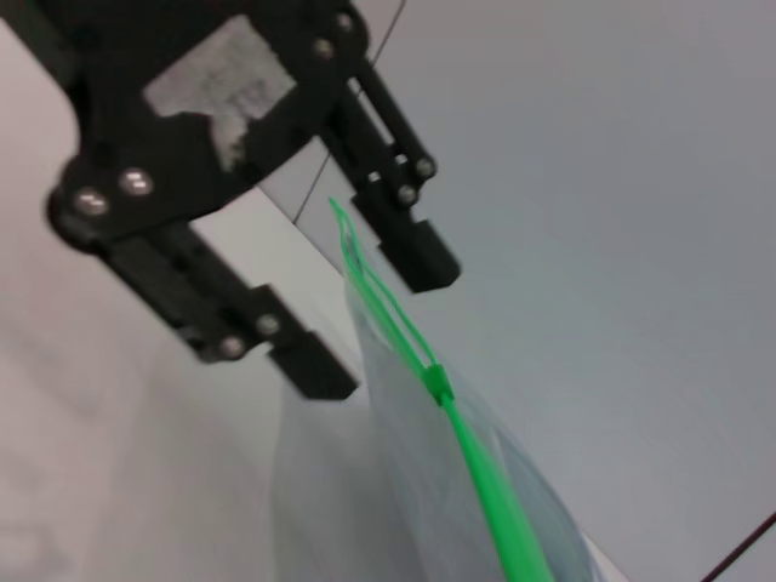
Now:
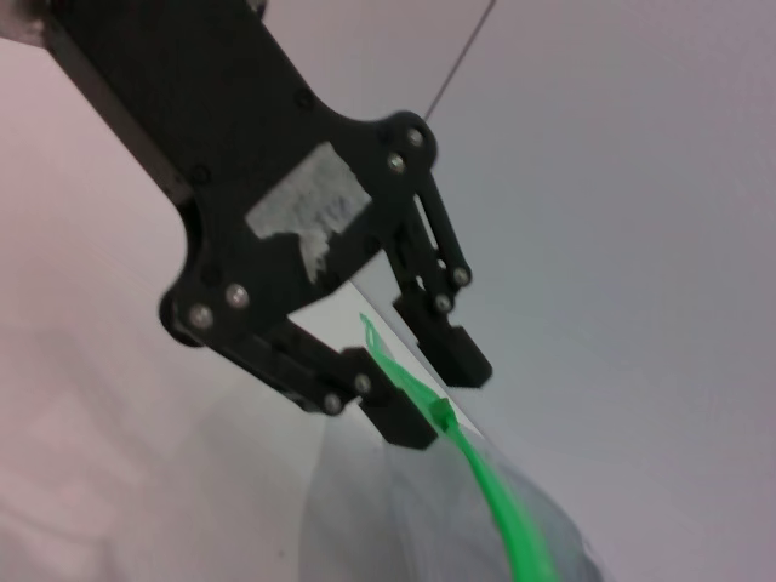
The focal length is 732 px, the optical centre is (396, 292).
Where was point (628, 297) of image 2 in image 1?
[584, 230]
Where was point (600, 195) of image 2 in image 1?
[554, 130]
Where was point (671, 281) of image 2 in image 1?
[624, 211]
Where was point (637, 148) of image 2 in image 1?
[587, 79]
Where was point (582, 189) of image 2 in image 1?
[536, 125]
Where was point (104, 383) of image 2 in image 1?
[57, 330]
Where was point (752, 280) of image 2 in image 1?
[702, 204]
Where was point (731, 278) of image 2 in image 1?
[682, 203]
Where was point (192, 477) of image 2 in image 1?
[151, 417]
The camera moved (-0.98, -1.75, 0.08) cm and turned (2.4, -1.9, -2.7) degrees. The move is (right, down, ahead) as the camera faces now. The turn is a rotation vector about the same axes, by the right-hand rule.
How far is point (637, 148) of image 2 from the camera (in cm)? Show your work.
In image 1: (587, 79)
Lens distortion: small
Corrected for the turn = (587, 79) rotated by (-2.4, 1.9, 2.7) degrees = (620, 120)
Shift in y = 120 - 148 = -28 px
Pixels from centre = 120 - 292 = -172 px
Depth = (focal length * move down - pixels from centre * move ahead) / shift = (732 * (-1.75) - (-172) * 0.08) / (-28) = (-1281 - (-13.76)) / (-28) = -1267.24 / (-28) = 45.3 cm
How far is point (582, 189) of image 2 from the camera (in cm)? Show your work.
In image 1: (536, 125)
Lens distortion: small
Corrected for the turn = (536, 125) rotated by (-2.4, 1.9, 2.7) degrees = (567, 163)
Shift in y = 163 - 189 = -26 px
Pixels from centre = 163 - 292 = -129 px
Depth = (focal length * move down - pixels from centre * move ahead) / shift = (732 * (-1.75) - (-129) * 0.08) / (-26) = (-1281 - (-10.32)) / (-26) = -1270.68 / (-26) = 48.9 cm
